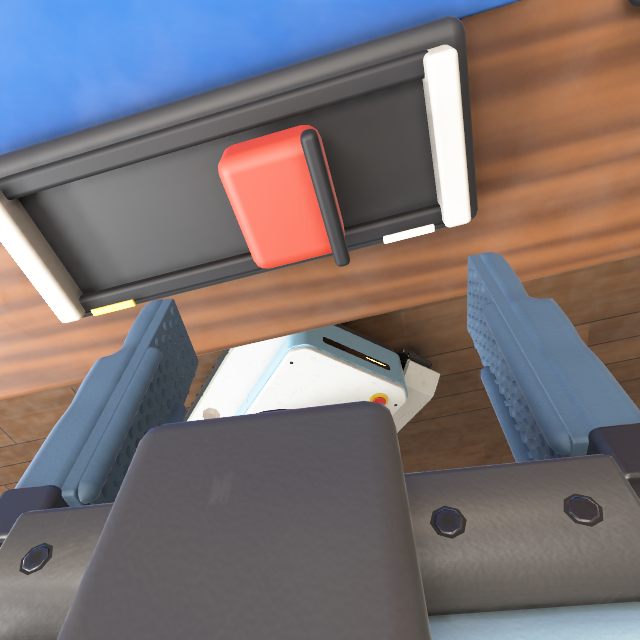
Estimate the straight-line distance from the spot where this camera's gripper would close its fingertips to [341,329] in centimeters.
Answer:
104.0

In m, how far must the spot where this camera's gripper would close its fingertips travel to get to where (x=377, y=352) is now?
1.06

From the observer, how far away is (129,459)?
115 mm

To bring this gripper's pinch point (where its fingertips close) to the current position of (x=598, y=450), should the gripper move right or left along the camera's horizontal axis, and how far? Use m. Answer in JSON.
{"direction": "right", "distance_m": 0.047}

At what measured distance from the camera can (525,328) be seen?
4.38 inches

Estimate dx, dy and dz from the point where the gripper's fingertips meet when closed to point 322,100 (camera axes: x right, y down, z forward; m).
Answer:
(0.000, -0.106, 0.074)

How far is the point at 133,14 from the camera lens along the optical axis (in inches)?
9.26

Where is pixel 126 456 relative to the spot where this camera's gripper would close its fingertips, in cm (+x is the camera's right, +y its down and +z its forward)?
(-4.8, 3.6, -4.4)

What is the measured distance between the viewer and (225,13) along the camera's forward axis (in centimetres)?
23.6

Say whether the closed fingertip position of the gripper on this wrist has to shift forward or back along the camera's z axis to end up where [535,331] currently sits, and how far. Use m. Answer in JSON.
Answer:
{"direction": "back", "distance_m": 0.049}

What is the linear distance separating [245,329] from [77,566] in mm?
294

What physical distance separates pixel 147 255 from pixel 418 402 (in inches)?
42.92

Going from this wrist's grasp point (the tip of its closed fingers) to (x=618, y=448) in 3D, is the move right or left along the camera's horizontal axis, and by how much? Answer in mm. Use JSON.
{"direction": "right", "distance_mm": 49}

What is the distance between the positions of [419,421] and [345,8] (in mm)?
1423

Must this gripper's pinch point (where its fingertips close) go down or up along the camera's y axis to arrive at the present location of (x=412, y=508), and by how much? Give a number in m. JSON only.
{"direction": "down", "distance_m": 0.029}

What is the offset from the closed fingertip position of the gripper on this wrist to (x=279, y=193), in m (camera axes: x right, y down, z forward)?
(-0.021, -0.059, 0.070)

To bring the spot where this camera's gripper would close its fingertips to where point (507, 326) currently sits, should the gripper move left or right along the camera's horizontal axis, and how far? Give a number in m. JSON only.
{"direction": "right", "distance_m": 0.044}

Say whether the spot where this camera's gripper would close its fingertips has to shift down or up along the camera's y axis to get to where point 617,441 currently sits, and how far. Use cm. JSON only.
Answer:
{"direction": "down", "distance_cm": 2.3}

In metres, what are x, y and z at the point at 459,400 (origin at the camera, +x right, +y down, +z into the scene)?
(0.440, 0.254, 1.481)

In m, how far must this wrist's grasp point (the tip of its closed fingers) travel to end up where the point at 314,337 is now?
0.95
